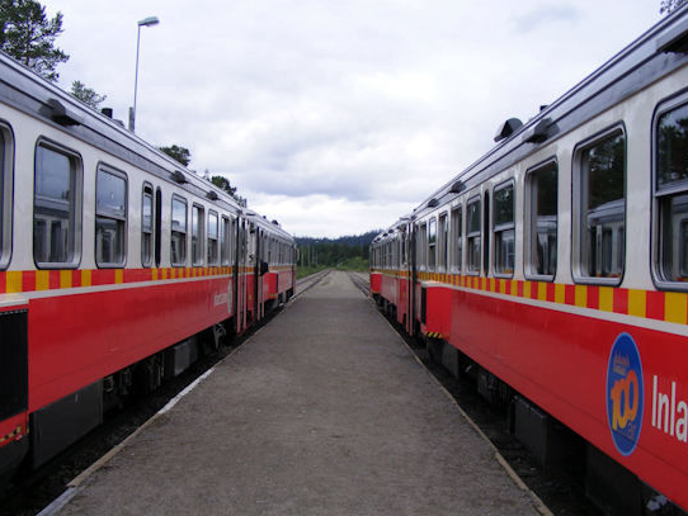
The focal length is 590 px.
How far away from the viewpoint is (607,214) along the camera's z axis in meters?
3.87

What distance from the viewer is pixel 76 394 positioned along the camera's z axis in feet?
16.3

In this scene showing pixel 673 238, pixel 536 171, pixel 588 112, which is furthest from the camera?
pixel 536 171

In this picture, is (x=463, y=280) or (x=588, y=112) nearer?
(x=588, y=112)

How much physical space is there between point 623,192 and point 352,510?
110 inches

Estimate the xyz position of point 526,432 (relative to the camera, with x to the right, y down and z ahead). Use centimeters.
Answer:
(167, 161, 548)

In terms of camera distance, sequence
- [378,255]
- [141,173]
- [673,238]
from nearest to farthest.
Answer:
1. [673,238]
2. [141,173]
3. [378,255]

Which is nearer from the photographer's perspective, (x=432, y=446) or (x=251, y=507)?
(x=251, y=507)

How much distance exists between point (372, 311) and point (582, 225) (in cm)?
1783

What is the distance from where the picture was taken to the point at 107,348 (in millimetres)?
5688

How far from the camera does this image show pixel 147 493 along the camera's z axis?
4.39m

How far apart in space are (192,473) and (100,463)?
0.82 metres

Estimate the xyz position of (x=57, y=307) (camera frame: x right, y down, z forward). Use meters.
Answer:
(-2.26, 0.39, 4.62)

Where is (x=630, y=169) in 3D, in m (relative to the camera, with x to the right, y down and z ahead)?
(1.63, -0.51, 3.46)

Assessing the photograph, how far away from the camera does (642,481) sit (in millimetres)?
3193

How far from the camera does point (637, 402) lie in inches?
127

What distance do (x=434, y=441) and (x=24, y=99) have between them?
4676mm

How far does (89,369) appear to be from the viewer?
5.25 metres

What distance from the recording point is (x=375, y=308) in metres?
23.4

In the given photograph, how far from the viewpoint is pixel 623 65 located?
12.0ft

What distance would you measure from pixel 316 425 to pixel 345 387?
1982 millimetres

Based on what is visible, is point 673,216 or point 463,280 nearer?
point 673,216

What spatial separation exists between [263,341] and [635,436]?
1016 cm
